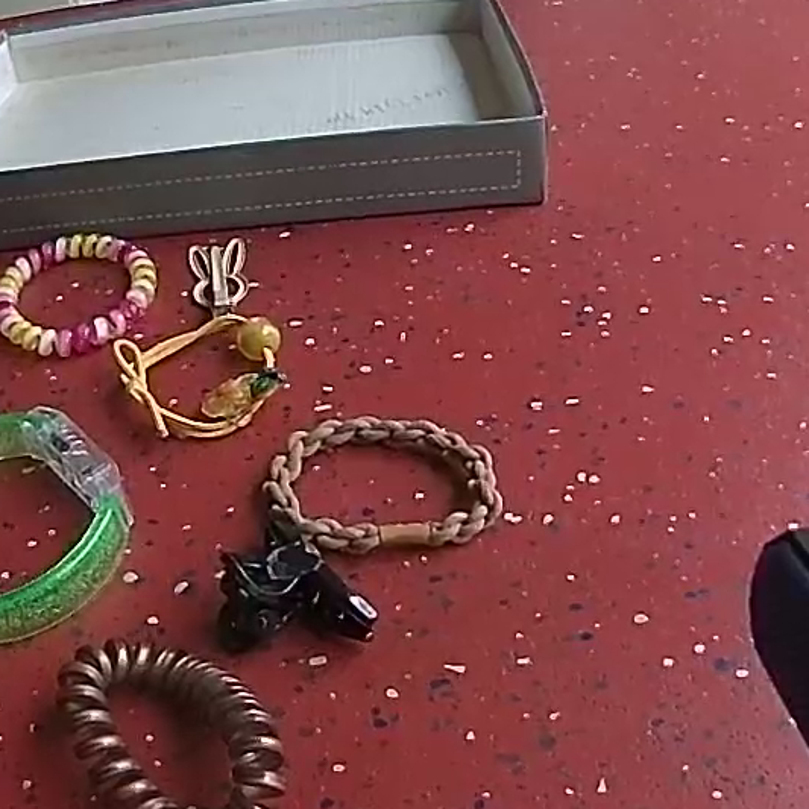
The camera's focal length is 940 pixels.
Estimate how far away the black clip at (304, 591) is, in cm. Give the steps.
Actual size: about 2.9 cm
Edge pixels: (223, 600), (353, 587)
Size in pixels = sqrt((353 - 223)^2 + (600 - 587)^2) = 131 px
Distance from the camera = focal length * actual size / size in pixels = 940 * 2.9 / 131 = 20.8 cm
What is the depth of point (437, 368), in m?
0.282
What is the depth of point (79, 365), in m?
0.300
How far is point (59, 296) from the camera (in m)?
0.337
